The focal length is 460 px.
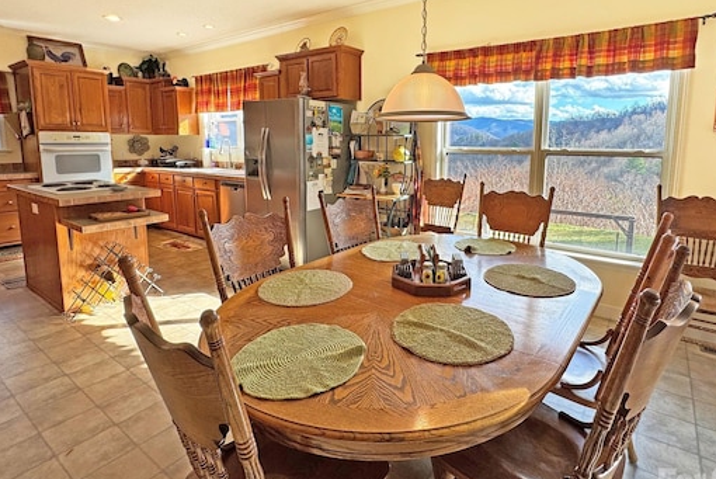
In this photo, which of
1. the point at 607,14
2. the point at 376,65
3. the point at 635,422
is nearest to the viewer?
the point at 635,422

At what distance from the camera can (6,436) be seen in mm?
2077

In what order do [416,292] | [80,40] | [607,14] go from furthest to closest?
1. [80,40]
2. [607,14]
3. [416,292]

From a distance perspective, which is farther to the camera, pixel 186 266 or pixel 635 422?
pixel 186 266

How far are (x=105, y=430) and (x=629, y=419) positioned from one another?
2.17 metres

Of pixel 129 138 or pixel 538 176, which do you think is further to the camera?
pixel 129 138

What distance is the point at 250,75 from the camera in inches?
227

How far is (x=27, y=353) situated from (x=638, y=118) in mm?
4426

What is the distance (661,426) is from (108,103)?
22.7 ft

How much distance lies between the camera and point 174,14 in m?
4.95

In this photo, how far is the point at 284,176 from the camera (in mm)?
4564

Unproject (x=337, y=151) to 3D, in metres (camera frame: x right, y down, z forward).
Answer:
(-0.21, -0.90, 4.68)

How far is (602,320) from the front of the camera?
346 centimetres

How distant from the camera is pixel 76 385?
8.24 ft

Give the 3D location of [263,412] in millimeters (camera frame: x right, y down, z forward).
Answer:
(-208, 379, 990)

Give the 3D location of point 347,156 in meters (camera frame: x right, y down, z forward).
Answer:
(-0.11, -0.86, 4.80)

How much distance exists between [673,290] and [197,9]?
501cm

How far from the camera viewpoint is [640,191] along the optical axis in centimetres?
335

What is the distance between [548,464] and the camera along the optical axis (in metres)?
1.25

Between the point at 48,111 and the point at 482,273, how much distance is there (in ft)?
18.6

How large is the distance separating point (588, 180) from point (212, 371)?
11.5ft

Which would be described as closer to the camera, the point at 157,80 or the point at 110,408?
the point at 110,408

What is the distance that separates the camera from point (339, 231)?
254cm
